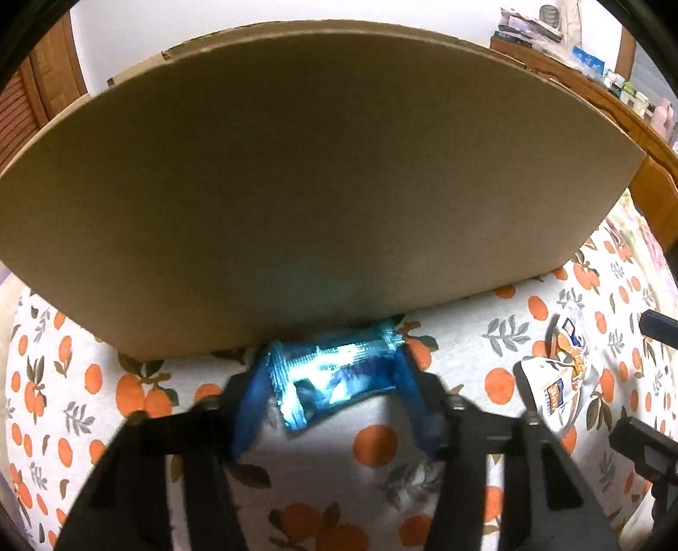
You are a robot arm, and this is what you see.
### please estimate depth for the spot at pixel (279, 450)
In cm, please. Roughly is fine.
10

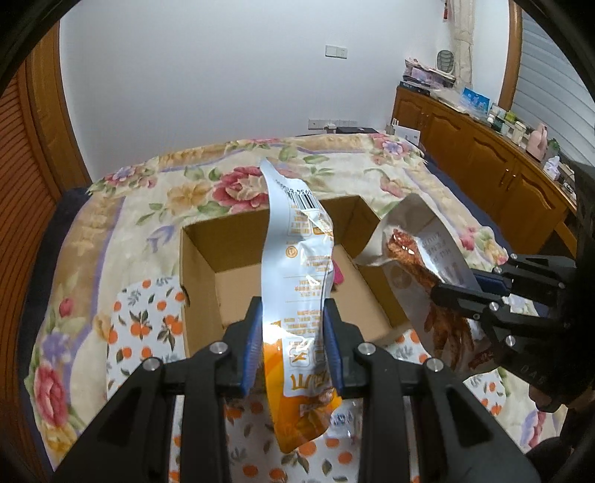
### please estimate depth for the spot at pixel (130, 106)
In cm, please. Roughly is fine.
102

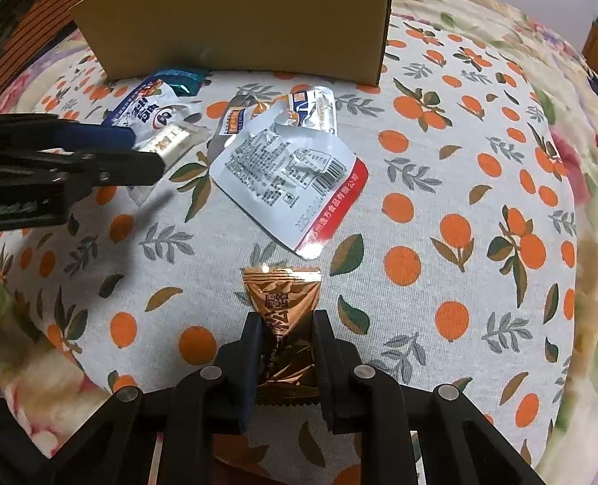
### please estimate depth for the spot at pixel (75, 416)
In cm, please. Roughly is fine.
11

